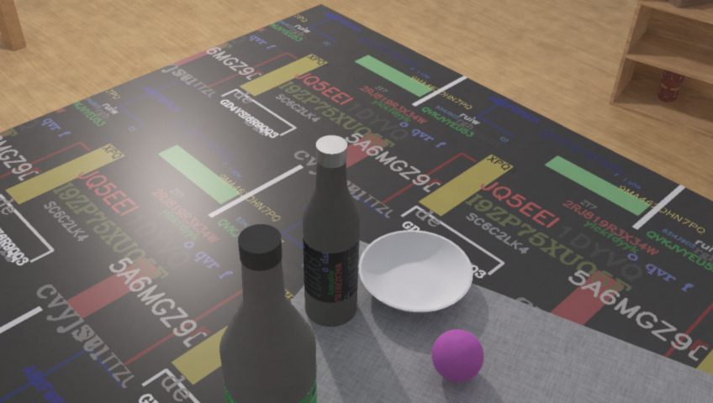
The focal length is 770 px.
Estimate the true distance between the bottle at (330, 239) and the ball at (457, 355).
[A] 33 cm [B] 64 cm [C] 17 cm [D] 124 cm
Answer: C
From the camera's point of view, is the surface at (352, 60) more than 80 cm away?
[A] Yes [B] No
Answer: A
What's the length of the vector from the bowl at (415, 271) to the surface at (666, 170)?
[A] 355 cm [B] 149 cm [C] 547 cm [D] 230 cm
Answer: B
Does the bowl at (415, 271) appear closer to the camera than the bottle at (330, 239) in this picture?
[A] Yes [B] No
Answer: B
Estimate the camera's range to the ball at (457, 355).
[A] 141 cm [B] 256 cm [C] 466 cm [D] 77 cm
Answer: D
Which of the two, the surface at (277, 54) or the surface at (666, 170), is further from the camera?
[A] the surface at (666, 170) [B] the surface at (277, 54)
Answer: A
